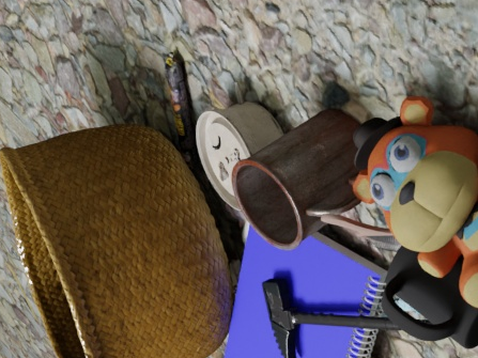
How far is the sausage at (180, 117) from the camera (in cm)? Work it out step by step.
Endpoints: (174, 51), (193, 170)
Actual size: about 13.2 cm
Apparent size = sqrt((193 - 174)^2 + (170 - 51)^2) = 121 px
Focal length: about 980 px
Depth = focal length * actual size / apparent size = 980 * 13.2 / 121 = 106.9 cm
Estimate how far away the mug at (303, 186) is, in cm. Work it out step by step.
Endpoints: (237, 200), (360, 124)
Actual size: about 12.7 cm
Apparent size = sqrt((360 - 237)^2 + (200 - 124)^2) = 145 px
Depth = focal length * actual size / apparent size = 980 * 12.7 / 145 = 85.8 cm
